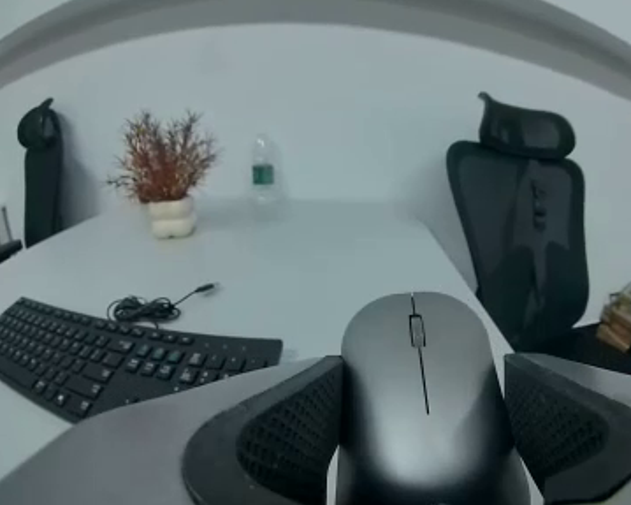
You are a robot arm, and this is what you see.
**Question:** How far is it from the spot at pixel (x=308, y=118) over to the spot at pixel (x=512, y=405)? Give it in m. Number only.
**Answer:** 0.879

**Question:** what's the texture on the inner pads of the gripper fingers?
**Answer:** The black pads have a grid-like textured pattern.

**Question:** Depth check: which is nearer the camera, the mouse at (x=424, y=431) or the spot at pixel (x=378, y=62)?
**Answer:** mouse at (x=424, y=431)

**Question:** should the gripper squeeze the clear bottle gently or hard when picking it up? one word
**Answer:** Gently

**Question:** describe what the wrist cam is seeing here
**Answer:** A gripper is holding a grey computer mouse over a white table with a black keyboard, a coiled black cable, a potted plant and a clear bottle on it, with black mesh office chairs around it.

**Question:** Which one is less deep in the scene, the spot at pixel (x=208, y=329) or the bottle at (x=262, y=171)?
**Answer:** spot at pixel (x=208, y=329)

